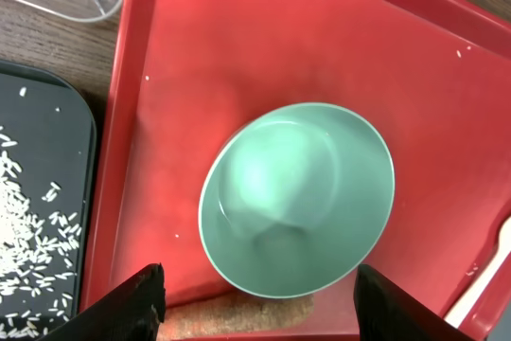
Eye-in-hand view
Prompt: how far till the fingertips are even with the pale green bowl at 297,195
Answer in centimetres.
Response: about 12.1 centimetres

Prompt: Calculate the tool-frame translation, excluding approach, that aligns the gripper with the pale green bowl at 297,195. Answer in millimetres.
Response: right 26 millimetres; down 41 millimetres

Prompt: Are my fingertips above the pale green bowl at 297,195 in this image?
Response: no

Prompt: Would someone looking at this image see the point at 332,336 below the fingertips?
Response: yes

